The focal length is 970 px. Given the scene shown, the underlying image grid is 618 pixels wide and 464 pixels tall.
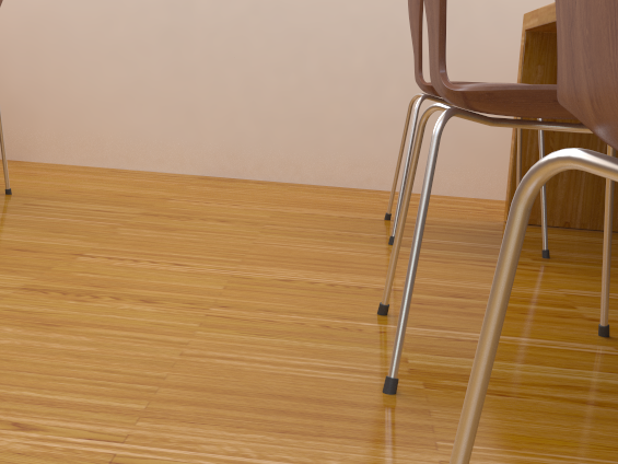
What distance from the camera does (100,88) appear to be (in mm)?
3458

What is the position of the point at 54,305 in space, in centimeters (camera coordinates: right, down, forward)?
(-40, 12, 153)

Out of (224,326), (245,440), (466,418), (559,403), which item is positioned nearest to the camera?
(466,418)

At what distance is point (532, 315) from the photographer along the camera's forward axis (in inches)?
68.7

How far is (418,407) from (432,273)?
0.86 meters

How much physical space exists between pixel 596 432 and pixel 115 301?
30.7 inches

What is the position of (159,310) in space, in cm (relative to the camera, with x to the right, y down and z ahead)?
(-24, 13, 156)

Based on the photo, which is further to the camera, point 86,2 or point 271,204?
point 86,2

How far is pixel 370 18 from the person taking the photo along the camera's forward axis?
3.37m

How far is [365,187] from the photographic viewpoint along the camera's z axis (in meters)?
3.47

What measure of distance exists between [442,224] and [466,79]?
0.84 m

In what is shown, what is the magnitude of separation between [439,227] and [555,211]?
1.28 feet

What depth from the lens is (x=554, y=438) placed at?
3.77ft

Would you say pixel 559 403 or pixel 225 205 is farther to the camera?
pixel 225 205

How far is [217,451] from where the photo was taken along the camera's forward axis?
3.33ft

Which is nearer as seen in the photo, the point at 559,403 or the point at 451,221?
the point at 559,403

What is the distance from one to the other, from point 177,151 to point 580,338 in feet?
6.98

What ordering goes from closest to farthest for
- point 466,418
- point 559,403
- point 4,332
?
point 466,418, point 559,403, point 4,332

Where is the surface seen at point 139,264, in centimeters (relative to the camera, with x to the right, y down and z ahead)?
(-33, 6, 189)

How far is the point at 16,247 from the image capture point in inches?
76.8

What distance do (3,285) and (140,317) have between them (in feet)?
0.96

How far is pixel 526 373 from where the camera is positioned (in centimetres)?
139

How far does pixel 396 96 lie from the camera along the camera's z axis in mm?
3409
